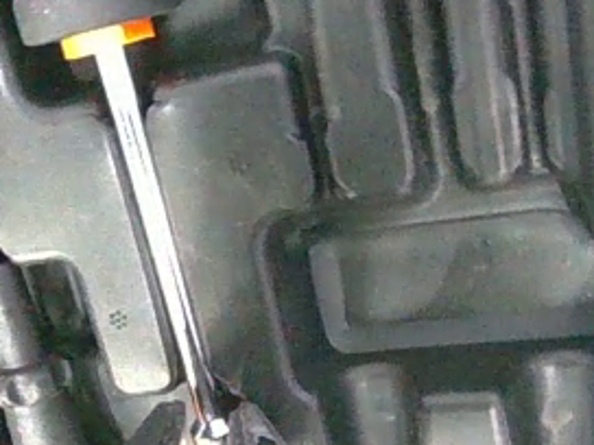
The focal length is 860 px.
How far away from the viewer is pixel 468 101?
0.415 feet

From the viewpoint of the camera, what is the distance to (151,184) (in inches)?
5.42

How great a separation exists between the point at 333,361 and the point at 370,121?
0.041 meters

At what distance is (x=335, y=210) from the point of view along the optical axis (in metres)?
0.139

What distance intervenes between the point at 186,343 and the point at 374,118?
4.8 centimetres

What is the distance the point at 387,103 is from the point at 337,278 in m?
0.030

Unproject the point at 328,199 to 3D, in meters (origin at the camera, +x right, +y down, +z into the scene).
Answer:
(0.005, -0.003, 0.138)

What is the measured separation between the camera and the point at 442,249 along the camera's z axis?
13.8cm

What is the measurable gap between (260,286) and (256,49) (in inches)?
1.48

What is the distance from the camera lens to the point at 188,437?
0.145m

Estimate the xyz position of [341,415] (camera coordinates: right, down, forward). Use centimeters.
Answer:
(0.7, 3.3, 14.4)

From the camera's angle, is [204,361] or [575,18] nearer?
[575,18]

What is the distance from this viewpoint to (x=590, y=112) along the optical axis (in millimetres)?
123

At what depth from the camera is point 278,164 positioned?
0.442 ft

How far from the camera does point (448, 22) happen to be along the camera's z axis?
0.408 feet

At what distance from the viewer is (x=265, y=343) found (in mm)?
143

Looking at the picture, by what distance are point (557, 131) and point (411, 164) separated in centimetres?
2.1

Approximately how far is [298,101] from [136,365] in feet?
0.174

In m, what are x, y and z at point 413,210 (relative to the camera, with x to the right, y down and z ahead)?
(0.018, -0.002, 0.136)
